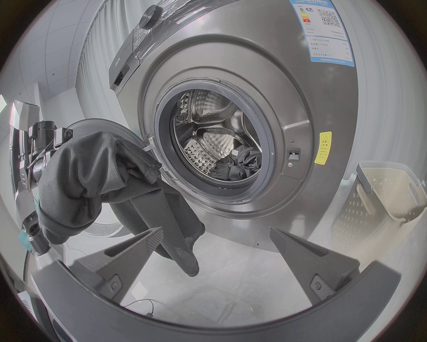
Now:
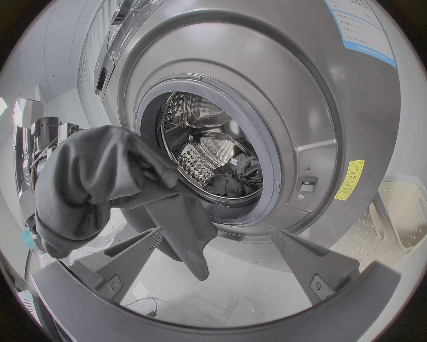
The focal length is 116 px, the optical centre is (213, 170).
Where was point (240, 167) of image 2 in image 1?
[240, 157]
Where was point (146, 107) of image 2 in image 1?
[168, 100]
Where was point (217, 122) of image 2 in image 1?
[219, 118]
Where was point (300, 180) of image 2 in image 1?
[288, 151]
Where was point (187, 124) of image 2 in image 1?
[191, 120]
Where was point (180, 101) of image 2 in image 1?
[186, 100]
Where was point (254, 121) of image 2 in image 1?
[254, 110]
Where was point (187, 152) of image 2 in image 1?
[191, 146]
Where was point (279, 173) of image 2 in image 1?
[273, 146]
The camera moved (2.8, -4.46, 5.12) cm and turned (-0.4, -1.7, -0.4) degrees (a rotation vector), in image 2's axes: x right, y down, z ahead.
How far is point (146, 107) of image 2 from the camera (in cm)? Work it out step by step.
In image 1: (168, 100)
Lens distortion: too large to triangulate
Estimated depth ≈ 16.7 cm
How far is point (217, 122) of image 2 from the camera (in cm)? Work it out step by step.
In image 1: (219, 118)
Lens distortion: small
Corrected for the turn = (219, 118) rotated by (0.4, 1.7, 0.4) degrees = (223, 117)
Disparity in x = 223 - 217 = 6 px, too small to triangulate
Estimated depth ≈ 43.4 cm
